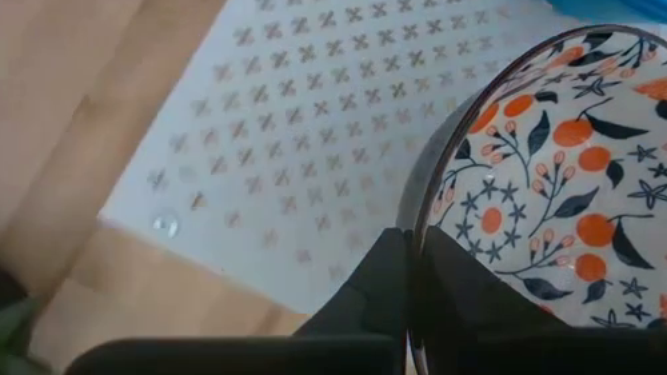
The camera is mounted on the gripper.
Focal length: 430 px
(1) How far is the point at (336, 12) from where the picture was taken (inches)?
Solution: About 6.9 in
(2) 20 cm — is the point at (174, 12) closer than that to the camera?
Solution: No
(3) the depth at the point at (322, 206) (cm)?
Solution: About 18.4 cm
